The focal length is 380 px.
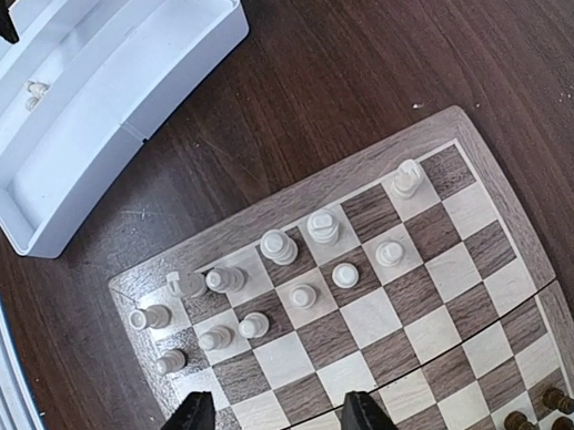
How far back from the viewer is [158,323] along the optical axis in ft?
0.757

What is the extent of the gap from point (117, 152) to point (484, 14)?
0.343m

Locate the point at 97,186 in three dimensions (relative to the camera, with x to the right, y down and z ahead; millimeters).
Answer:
(-151, -22, 274)

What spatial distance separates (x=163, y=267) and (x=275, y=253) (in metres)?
0.080

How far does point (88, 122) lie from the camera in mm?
300

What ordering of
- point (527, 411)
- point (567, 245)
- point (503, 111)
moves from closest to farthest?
point (527, 411) < point (567, 245) < point (503, 111)

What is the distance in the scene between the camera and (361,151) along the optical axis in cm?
24.7

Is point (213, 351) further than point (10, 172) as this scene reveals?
No

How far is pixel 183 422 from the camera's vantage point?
0.246 feet

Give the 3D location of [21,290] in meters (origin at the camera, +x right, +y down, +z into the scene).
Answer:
(-0.243, 0.071, 0.283)

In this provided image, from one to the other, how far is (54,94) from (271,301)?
268mm

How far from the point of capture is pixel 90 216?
11.28 inches

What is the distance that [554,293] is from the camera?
8.36 inches

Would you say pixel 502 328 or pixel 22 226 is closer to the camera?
pixel 502 328

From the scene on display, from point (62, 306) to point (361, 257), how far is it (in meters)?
0.246

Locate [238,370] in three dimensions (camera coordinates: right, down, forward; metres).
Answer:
(-0.031, 0.101, 0.228)

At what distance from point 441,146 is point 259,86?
14.8 centimetres

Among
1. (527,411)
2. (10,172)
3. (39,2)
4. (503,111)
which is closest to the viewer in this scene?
(527,411)

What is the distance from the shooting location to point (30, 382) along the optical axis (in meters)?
0.266

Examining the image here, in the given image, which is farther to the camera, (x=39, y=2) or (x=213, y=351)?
(x=39, y=2)

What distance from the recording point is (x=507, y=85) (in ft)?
0.879

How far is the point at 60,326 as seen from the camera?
0.273 meters

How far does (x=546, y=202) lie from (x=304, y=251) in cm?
19.6
